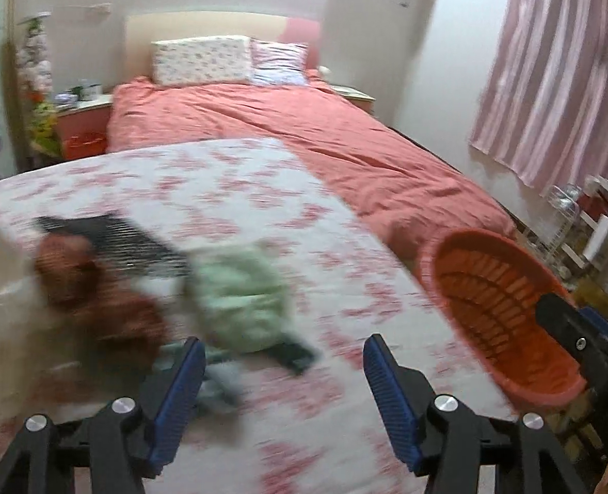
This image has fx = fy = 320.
What's the z-distance of point (365, 283) from the camera in cm?
27.0cm.
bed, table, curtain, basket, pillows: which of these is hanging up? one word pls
Curtain
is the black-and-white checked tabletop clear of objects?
The tabletop isn't checked, it's white with a reddish floral pattern, and there are several objects on it.
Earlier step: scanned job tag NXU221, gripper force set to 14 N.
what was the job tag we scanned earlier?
The scanned job tag was NXU221.
Is it point (381, 24) or point (217, 176) that's farther from the camera?
Point (381, 24).
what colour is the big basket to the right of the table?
The big basket is orange.
Which is farther away in this picture, point (198, 290) or the floral tabletop at (236, 198)?
The floral tabletop at (236, 198).
